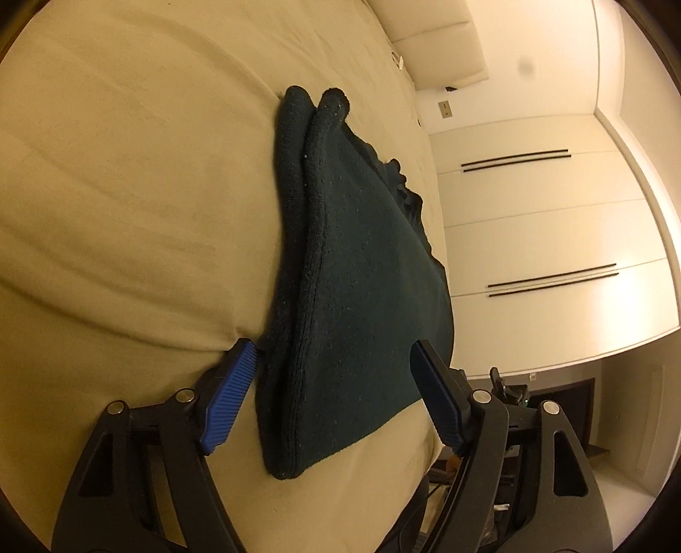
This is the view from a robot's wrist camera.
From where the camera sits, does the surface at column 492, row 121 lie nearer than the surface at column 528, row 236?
no
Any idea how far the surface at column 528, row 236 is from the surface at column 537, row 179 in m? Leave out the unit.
0.50
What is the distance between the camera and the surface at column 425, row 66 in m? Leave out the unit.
1.24
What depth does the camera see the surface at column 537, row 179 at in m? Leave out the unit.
1.47
